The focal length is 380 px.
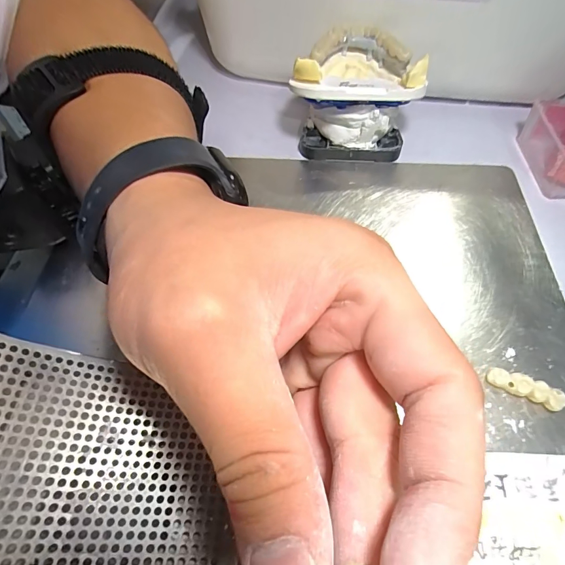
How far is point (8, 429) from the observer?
13.1 cm

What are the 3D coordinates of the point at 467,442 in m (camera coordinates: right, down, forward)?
(0.037, 0.032, 0.074)

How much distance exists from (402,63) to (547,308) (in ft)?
0.53

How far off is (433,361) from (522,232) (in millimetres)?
167

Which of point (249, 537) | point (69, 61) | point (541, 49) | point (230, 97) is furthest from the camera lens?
point (230, 97)

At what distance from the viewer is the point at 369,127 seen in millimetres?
233

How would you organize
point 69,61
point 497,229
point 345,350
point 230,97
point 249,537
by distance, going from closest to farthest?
point 249,537 < point 345,350 < point 69,61 < point 497,229 < point 230,97

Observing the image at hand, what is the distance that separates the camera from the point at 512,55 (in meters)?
0.24

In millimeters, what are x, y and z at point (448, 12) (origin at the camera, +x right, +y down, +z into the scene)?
(102, -165, 224)

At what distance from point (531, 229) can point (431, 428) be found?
0.18 meters

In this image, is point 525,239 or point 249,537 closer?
point 249,537

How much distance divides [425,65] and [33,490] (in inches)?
10.20

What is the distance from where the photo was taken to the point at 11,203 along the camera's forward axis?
0.19 metres

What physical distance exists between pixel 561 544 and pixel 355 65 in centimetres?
25.9

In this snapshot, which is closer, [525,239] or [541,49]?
[525,239]

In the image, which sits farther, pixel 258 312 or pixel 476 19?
pixel 476 19

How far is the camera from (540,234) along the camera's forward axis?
0.21 meters

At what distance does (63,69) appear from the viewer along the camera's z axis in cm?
18.4

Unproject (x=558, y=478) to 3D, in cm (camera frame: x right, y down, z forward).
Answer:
(7.5, 5.3, 9.7)

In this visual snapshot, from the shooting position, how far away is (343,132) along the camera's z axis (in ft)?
0.79

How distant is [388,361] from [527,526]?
60mm

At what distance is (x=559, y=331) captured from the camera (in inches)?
6.83

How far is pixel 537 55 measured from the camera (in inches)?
9.36
